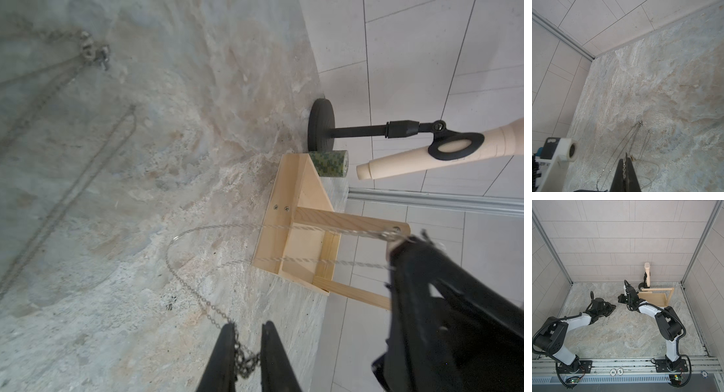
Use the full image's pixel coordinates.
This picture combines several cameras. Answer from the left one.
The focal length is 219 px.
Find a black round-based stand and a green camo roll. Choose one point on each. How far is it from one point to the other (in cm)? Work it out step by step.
Black round-based stand: pixel (321, 125), depth ≈ 36.8 cm
Green camo roll: pixel (332, 165), depth ≈ 33.4 cm
Offset across the image ≈ 6.8 cm
Depth offset = 36.8 - 33.4 = 3.4 cm
Distance = sqrt(offset across the image^2 + depth offset^2) = sqrt(6.8^2 + 3.4^2) = 7.6 cm
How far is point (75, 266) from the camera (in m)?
0.117
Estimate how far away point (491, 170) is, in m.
0.477
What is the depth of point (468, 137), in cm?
29.0
